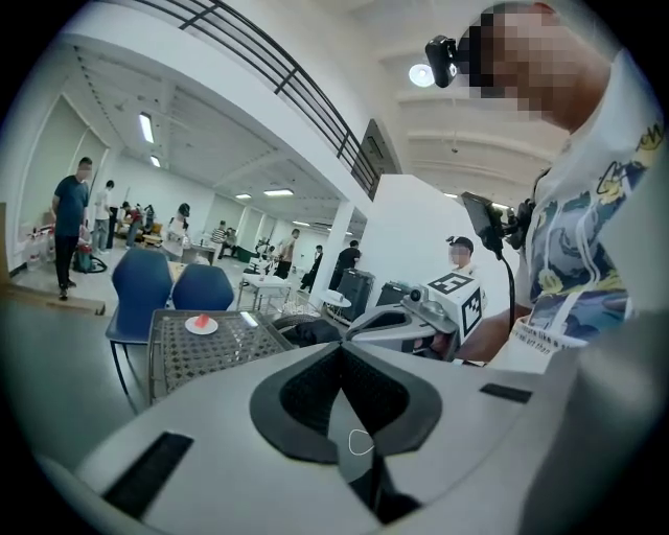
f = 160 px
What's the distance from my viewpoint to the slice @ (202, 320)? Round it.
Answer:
roughly 22 in
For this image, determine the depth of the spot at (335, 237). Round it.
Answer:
roughly 118 in
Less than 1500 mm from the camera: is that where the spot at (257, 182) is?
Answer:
no
